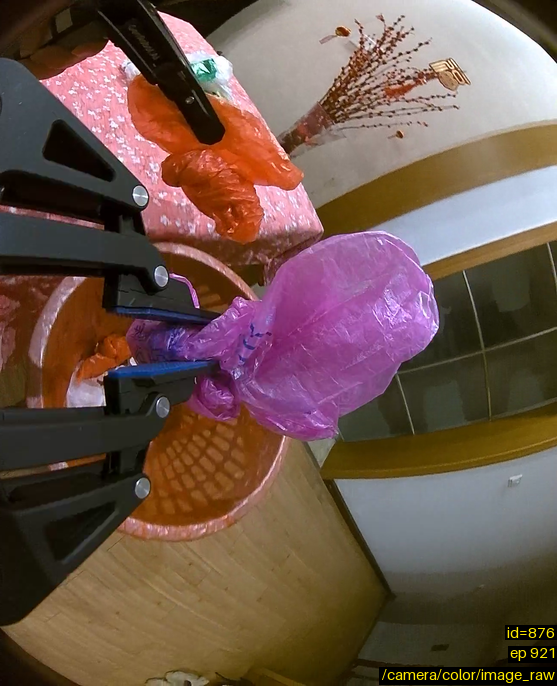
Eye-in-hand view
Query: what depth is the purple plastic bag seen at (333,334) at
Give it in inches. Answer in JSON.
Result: {"estimate_in": 3.8}
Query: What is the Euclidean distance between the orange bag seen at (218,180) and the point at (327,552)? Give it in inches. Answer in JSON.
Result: {"estimate_in": 79.5}
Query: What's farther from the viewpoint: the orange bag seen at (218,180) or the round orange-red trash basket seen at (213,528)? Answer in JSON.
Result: {"estimate": "round orange-red trash basket"}
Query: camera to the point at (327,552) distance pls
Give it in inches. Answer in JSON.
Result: {"estimate_in": 54.1}
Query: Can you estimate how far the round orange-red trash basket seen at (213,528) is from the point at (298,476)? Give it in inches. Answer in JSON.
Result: {"estimate_in": 53.2}
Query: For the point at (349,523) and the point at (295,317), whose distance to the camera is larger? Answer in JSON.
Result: {"estimate": "point at (349,523)"}
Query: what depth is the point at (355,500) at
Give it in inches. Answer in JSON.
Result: {"estimate_in": 58.4}
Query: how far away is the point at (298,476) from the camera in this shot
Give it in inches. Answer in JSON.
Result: {"estimate_in": 54.2}
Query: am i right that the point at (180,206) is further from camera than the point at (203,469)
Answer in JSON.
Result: {"estimate": false}
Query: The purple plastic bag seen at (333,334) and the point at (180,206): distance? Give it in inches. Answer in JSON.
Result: {"estimate_in": 9.1}
